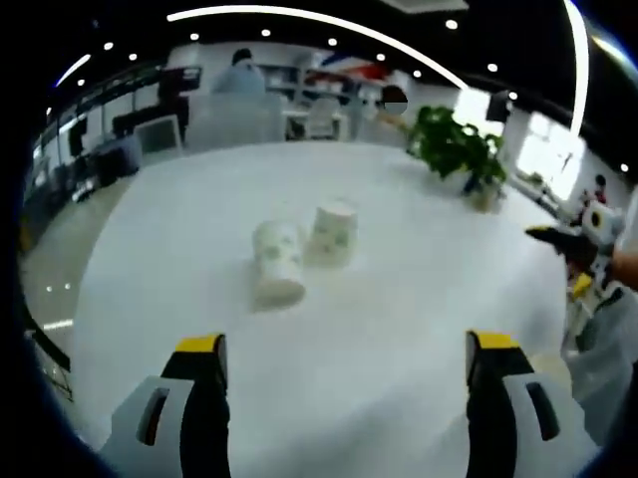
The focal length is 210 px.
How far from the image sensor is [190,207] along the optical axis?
14.55 inches

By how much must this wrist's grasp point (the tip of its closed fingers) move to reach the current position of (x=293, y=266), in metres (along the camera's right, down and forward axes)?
(-0.049, -0.027, 0.100)

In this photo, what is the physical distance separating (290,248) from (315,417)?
0.18 meters

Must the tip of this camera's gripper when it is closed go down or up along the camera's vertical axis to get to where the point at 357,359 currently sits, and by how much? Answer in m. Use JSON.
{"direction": "down", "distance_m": 0.072}

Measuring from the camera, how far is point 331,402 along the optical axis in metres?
0.16

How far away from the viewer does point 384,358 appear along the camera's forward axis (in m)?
0.21

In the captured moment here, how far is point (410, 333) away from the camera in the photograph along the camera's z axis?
0.24 meters

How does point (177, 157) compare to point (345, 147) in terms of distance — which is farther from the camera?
point (345, 147)

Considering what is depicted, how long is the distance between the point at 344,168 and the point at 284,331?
58.4 cm

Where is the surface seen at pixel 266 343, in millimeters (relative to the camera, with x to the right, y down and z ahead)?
(-80, 105, 199)

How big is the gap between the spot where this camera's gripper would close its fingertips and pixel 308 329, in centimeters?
11.4

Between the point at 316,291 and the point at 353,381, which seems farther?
the point at 316,291

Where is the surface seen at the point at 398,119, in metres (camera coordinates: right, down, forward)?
(0.412, -0.912, 1.305)

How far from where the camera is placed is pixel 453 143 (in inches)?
21.30

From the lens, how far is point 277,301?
0.806ft

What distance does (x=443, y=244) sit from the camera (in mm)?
409

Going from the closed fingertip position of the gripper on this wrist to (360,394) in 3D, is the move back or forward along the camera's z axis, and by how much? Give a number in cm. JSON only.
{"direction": "forward", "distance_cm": 4.7}

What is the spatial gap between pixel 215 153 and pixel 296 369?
0.83m

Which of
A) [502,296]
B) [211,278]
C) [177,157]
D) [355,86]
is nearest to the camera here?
[211,278]

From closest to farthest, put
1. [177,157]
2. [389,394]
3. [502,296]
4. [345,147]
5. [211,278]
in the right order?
[389,394]
[211,278]
[502,296]
[177,157]
[345,147]

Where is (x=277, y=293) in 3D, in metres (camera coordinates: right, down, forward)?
(-0.072, 0.055, 0.228)

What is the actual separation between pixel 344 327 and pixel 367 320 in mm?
31

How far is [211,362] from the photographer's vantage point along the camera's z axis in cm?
7.1

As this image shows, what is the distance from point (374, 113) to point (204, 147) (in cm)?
124.1

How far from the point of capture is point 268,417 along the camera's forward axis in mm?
137

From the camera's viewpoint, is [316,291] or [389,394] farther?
[316,291]

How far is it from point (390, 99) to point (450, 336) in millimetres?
1782
